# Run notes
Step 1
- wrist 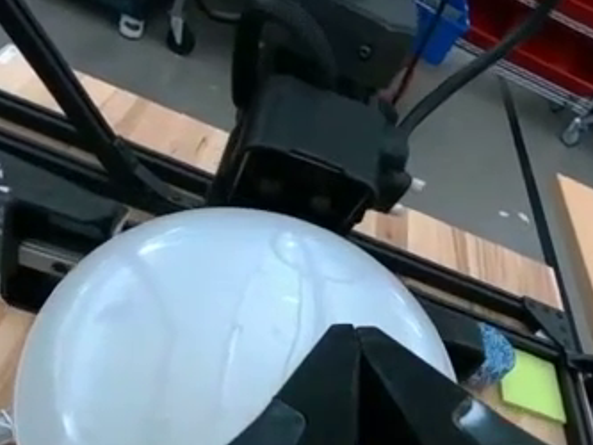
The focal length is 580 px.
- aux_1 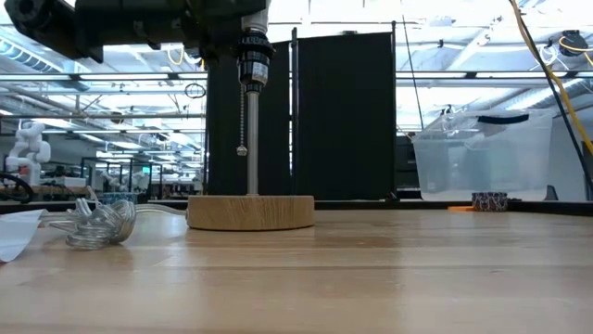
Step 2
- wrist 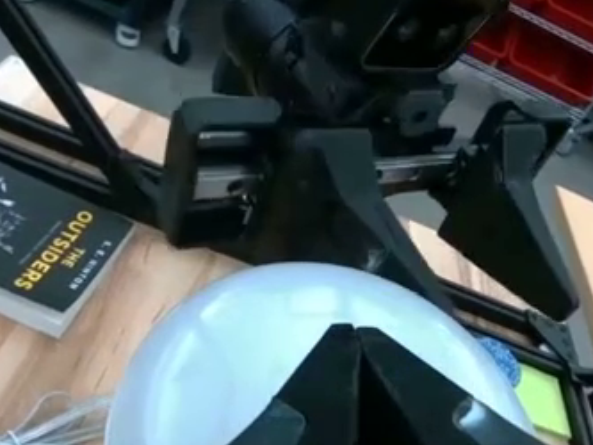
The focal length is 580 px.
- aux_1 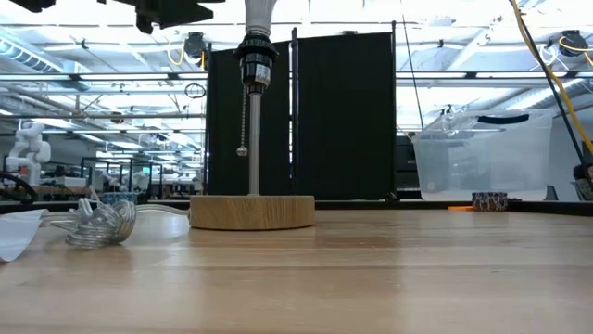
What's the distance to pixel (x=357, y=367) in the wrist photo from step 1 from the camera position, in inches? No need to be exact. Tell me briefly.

Around 3 in.

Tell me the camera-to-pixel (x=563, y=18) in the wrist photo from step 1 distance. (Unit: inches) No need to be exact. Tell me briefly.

Roughly 106 in.

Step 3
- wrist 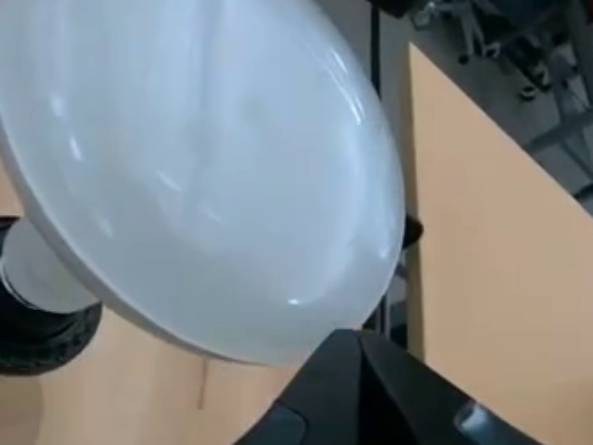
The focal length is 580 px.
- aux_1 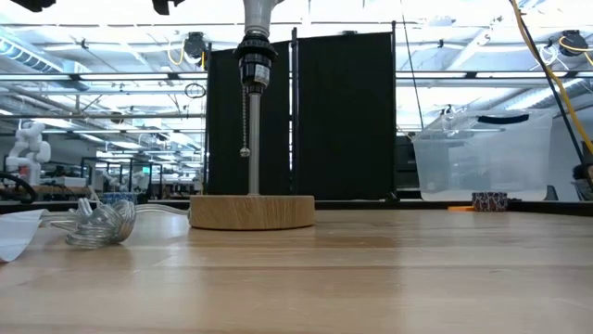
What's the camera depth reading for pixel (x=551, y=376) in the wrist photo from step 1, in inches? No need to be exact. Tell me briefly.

About 23 in.

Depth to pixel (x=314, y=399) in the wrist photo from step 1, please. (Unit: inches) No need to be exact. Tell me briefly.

It's about 3 in away.

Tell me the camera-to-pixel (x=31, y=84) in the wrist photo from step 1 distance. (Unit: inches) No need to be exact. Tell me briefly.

That's 24 in.

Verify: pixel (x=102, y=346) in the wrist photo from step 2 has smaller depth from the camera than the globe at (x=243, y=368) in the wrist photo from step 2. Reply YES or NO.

NO.

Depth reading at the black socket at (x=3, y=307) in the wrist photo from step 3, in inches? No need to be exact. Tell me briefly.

7 in.

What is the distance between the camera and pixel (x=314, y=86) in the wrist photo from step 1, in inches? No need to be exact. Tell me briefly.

Close to 10 in.

